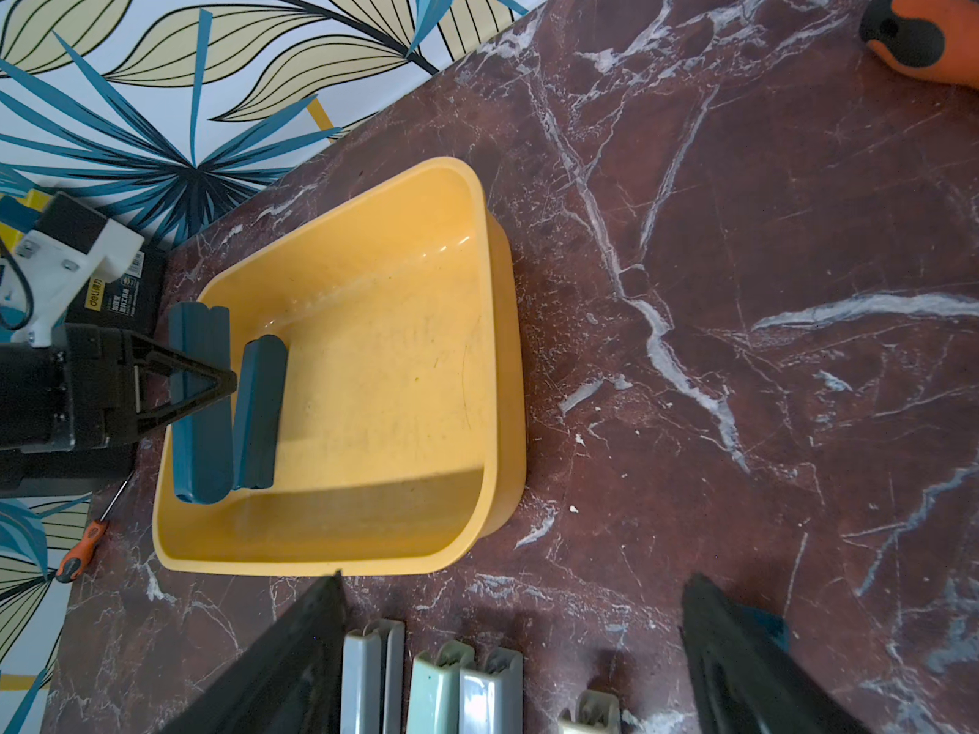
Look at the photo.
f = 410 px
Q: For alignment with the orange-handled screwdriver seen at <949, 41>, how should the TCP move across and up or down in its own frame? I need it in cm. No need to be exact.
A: right: 21 centimeters, up: 13 centimeters
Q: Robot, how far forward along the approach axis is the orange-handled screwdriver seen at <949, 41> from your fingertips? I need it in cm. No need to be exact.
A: 18 centimeters
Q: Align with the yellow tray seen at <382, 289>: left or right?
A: left
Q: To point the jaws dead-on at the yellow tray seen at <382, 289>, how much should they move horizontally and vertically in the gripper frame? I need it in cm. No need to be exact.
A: left: 12 centimeters, down: 3 centimeters
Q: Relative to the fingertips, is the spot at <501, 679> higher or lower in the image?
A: lower
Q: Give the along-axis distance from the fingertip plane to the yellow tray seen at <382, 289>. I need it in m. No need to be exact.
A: 0.31 meters
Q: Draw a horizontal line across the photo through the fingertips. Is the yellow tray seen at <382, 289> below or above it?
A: above
